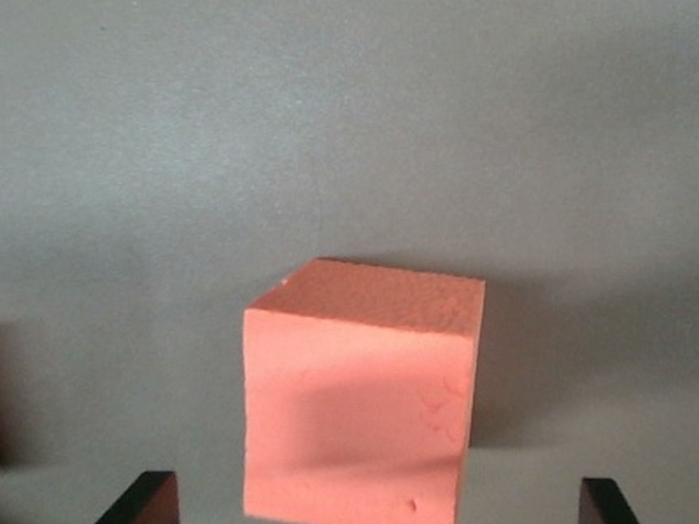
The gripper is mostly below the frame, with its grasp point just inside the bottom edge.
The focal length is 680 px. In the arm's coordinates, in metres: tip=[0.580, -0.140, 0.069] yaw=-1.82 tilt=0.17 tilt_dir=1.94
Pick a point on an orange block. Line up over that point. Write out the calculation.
Orange block: at (361, 400)
Going straight down, the gripper lands at: (392, 478)
Gap right in the image ≈ -0.008 m
Gap up in the image ≈ 0.022 m
Image right, in the arm's axes = (cos(yaw), sin(yaw)) = (cos(-1.82), sin(-1.82)) = (-0.247, -0.969)
Image up, in the arm's axes = (-sin(yaw), cos(yaw)) = (0.969, -0.247)
Move = gap right · image right + gap up · image up = -0.008 · (-0.247, -0.969) + 0.022 · (0.969, -0.247) = (0.023, 0.002) m
Goal = tip + move = (0.580, -0.140) + (0.023, 0.002) = (0.603, -0.138) m
Distance to move = √(0.023² + 0.002²) = 0.023 m
Already lined up (within 0.02 m)? 0.023 ≥ 0.02, so no
